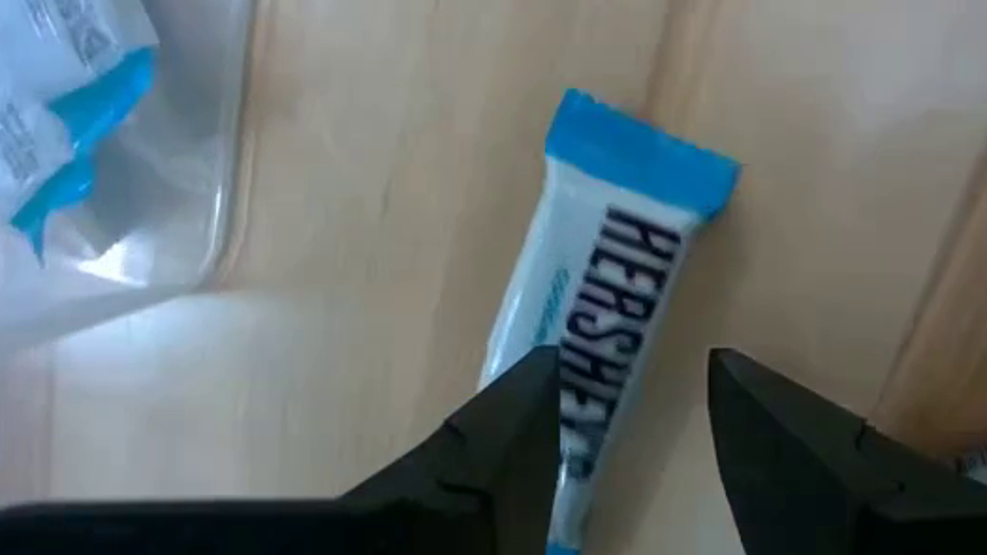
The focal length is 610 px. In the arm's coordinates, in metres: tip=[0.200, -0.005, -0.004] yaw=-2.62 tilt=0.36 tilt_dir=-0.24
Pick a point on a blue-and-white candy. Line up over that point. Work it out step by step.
Blue-and-white candy: pixel (615, 307)
Where the gripper would land: (636, 373)
Offset right in the picture ≈ -0.003 m
Offset up in the picture ≈ 0.012 m
Picture right, in the arm's axes = (cos(yaw), sin(yaw)) = (cos(-2.62), sin(-2.62)) = (-0.867, -0.498)
Picture up, in the arm's axes = (-sin(yaw), cos(yaw)) = (0.498, -0.867)
Move = offset right · picture right + offset up · picture up = -0.003 · (-0.867, -0.498) + 0.012 · (0.498, -0.867) = (0.009, -0.009) m
Target = tip + move = (0.200, -0.005) + (0.009, -0.009) = (0.209, -0.014) m
Length of the move = √(0.009² + (-0.009)²) = 0.013 m
Lined up before the move (within 0.02 m)? 0.013 < 0.02, so yes
